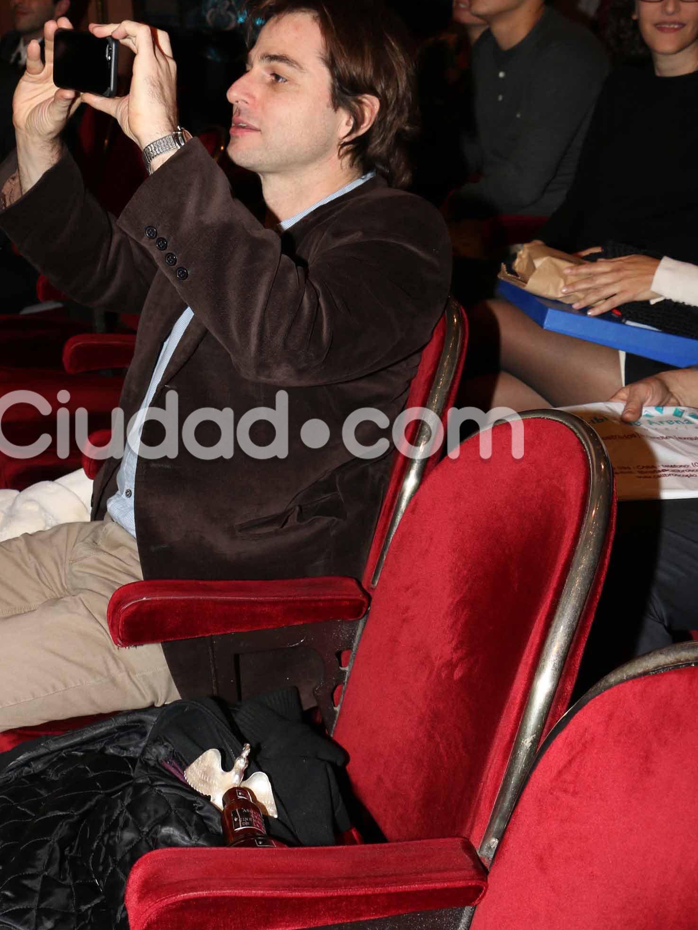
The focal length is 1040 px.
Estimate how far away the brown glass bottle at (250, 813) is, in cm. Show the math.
Edge pixels: (235, 786), (260, 847)
True span ≈ 6.4 cm
Apparent span = sqrt((260 - 235)^2 + (847 - 786)^2) = 66 px
Depth = focal length * true span / apparent span = 1040 * 6.4 / 66 = 100.8 cm
